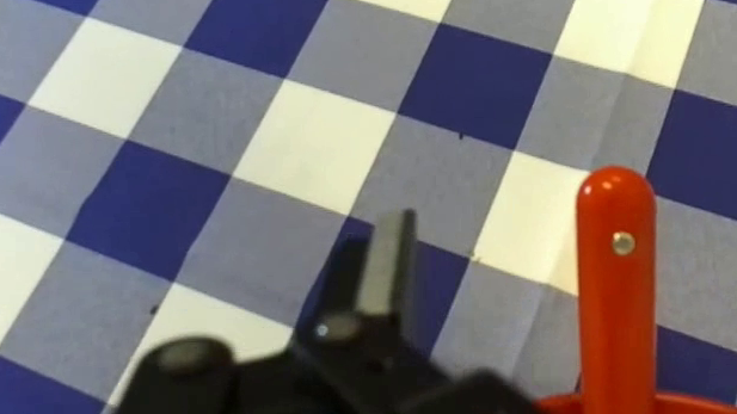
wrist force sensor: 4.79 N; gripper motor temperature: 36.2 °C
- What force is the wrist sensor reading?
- 4.79 N
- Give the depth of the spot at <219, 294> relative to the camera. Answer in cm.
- Its depth is about 29.2cm.
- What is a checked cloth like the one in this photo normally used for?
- Covering a table
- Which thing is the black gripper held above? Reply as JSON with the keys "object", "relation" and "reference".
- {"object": "black gripper", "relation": "above", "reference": "checked cloth"}
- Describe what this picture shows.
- A blurry black gripper is seen over a blue, grey and white checked cloth, with a red handle standing upright at the lower right.
